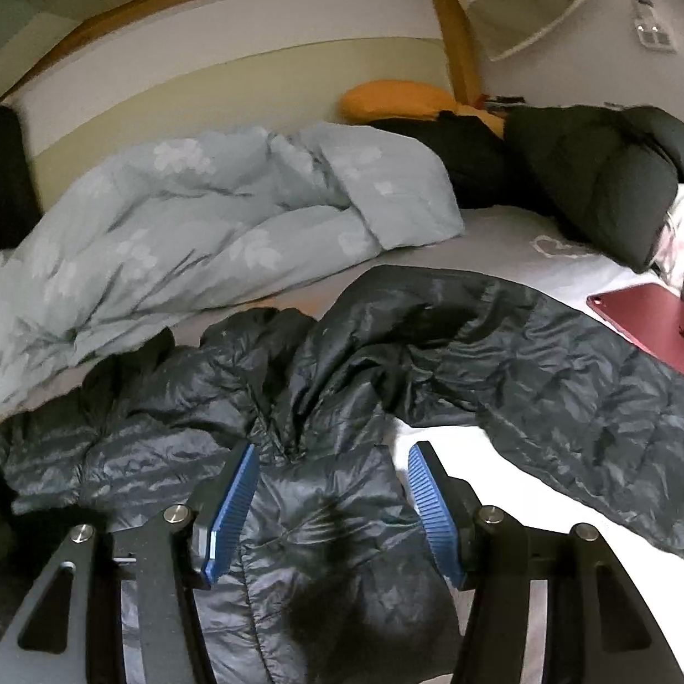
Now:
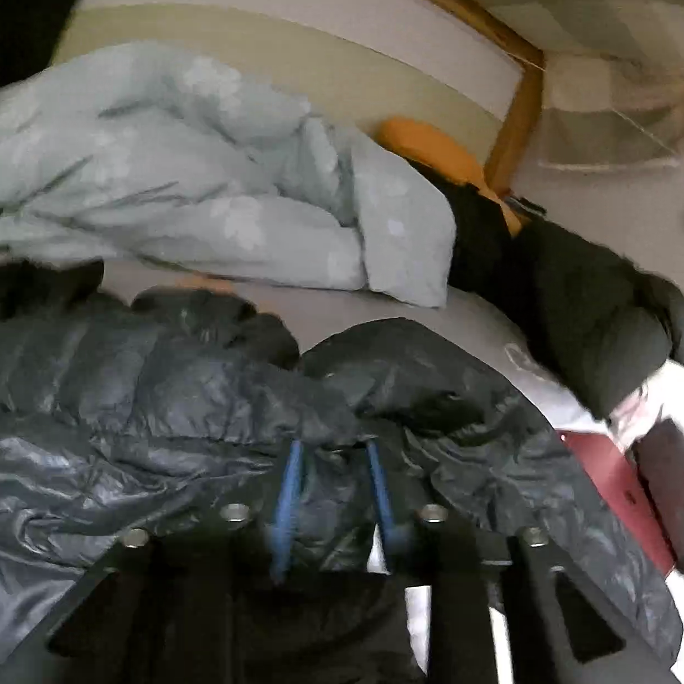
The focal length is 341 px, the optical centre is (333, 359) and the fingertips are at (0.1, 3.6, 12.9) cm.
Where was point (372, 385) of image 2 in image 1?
[354, 326]
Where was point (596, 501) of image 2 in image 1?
[623, 349]
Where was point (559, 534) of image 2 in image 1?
[584, 391]
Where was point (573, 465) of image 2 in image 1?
[585, 323]
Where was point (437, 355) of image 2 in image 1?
[402, 281]
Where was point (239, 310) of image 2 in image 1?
[264, 315]
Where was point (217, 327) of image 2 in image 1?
[247, 333]
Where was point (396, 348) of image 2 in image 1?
[369, 291]
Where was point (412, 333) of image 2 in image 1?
[378, 274]
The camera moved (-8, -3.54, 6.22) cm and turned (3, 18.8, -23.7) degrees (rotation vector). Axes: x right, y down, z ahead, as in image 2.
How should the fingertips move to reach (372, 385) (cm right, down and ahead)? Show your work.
Match in image 1: (354, 326)
Lens distortion: small
Corrected for the turn = (354, 326) rotated by (-3, -18.8, 23.7) degrees = (252, 331)
Parallax in x = 252 - 372 = -120 px
Pixels from centre = 252 - 333 = -81 px
Depth = (focal length * move right - pixels from centre * move ahead) / parallax = (341 * (-8) - (-81) * 6.22) / (-120) = (-2728 - (-503.82)) / (-120) = -2224.18 / (-120) = 18.5 cm
Right of the camera = (x - centre x) * depth / focal length = (372 - 333) * 18.5 / 341 = 2.1 cm
Down from the camera = (y - centre y) * depth / focal length = (385 - 359) * 18.5 / 341 = 1.4 cm
Offset = (right, down, depth) - fingertips = (2.1, 1.4, 18.5) - (0.1, 3.6, 12.9) = (2.0, -2.2, 5.6) cm
Is that point where the fingertips would close? no
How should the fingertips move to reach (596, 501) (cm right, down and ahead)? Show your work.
Match in image 1: (623, 349)
Lens distortion: too large to triangulate
Depth ≈ 20.6 cm
Right of the camera ≈ 22.3 cm
Down from the camera ≈ 12.1 cm
Offset = (right, down, depth) - fingertips = (22.3, 12.1, 20.6) - (0.1, 3.6, 12.9) = (22.2, 8.5, 7.7) cm
Is that point where the fingertips would close? no
